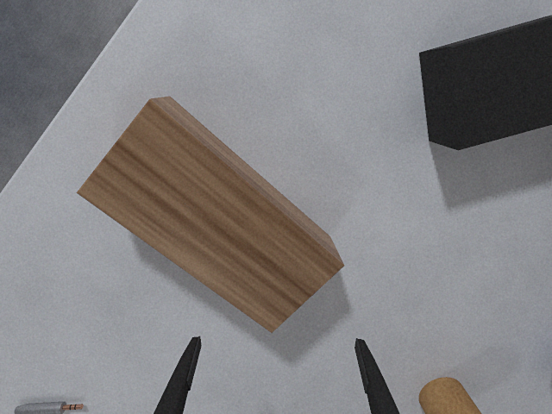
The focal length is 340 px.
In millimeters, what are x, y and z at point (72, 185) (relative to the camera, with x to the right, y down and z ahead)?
(-120, -12, 203)

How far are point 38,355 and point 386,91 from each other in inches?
11.41

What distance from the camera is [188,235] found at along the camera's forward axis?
17.4 cm

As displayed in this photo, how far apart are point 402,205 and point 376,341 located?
10.6 centimetres

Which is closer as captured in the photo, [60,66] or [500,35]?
[500,35]

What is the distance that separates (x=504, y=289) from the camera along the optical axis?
0.245 meters

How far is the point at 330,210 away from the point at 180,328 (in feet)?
0.437

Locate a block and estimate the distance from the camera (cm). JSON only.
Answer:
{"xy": [211, 214], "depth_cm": 17.1}

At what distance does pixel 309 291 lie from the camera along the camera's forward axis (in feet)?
0.621

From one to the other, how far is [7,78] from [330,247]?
2.936ft

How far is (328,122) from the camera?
199 mm

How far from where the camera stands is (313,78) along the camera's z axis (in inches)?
7.48

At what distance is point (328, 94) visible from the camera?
0.193m

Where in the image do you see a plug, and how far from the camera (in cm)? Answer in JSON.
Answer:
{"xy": [47, 408], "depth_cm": 24.9}

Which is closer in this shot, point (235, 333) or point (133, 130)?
point (133, 130)

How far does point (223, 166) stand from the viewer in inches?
6.43

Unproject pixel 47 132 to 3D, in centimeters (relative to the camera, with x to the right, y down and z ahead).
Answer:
(-12.7, -4.2, 19.2)

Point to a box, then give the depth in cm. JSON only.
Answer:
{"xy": [489, 85], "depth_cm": 16.5}

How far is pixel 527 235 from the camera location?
0.758 ft

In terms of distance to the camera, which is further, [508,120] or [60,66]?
[60,66]
